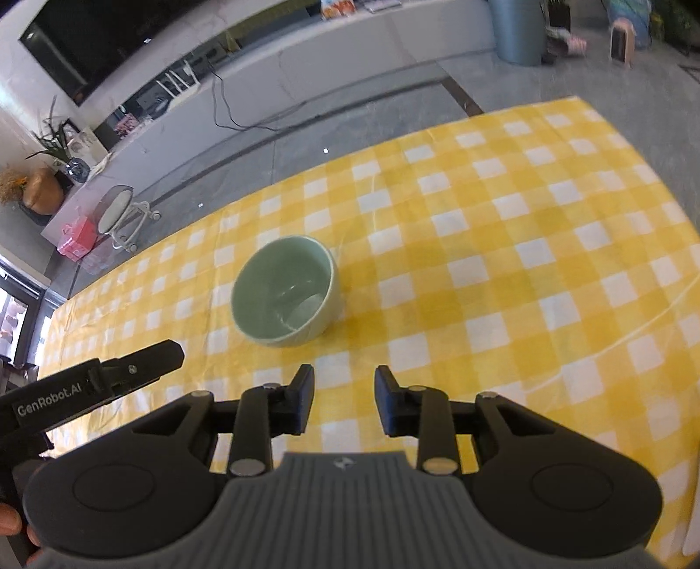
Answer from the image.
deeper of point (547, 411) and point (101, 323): point (101, 323)
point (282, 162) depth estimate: 116.1 centimeters
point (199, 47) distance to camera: 116.7 centimeters
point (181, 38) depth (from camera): 110.1 centimeters
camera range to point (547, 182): 27.1 centimeters
